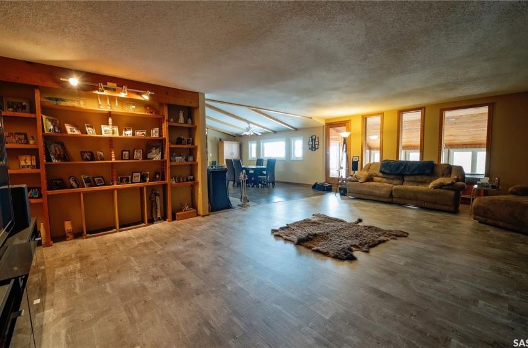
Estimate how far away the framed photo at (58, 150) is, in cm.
310.7
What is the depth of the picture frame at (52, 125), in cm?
299.6
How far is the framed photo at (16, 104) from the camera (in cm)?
281.0
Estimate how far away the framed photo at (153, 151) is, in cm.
392.2
